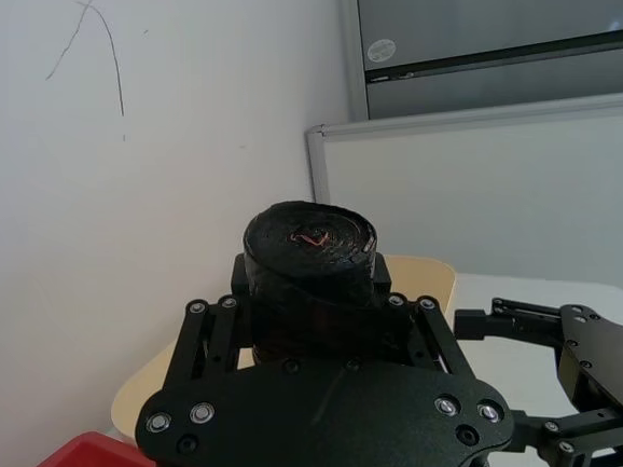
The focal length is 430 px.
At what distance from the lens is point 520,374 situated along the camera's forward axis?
17.35 inches

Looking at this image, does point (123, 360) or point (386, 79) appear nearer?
point (123, 360)

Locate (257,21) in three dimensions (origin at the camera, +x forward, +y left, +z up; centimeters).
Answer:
(68.4, 8.8, 34.4)

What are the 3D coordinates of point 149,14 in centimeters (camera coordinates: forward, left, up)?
(48.4, 18.8, 25.3)

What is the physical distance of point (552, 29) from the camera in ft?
2.84

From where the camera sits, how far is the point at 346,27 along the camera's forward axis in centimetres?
101.2

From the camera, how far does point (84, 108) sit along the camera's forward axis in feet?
1.36

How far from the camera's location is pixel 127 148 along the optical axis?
463 millimetres

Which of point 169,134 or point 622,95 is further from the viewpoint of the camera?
point 622,95

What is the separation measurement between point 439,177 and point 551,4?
1.430 ft

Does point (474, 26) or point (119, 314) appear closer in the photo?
point (119, 314)

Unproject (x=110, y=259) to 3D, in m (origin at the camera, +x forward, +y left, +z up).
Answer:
(0.444, 0.213, -0.027)

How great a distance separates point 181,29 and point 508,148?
0.55 m

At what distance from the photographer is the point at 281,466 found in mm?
88

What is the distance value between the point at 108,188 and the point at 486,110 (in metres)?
0.60

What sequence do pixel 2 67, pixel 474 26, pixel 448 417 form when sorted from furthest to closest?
pixel 474 26 → pixel 2 67 → pixel 448 417

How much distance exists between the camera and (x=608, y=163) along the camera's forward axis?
0.69m

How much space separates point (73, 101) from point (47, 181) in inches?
3.28

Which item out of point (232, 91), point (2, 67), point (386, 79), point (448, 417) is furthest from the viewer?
point (386, 79)

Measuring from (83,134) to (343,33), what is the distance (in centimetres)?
77.6

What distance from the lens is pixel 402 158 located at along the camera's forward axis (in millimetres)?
803

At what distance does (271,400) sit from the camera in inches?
4.07

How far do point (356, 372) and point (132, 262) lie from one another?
41.8 centimetres
